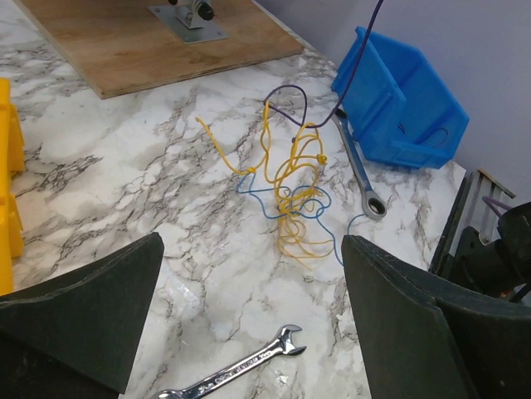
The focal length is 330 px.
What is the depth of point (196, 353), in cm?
27.5
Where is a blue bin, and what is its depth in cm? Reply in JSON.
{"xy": [408, 120], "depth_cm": 62.4}
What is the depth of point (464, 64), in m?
0.599
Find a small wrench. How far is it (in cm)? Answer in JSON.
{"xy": [373, 207], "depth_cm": 47.6}
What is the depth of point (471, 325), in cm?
5.8
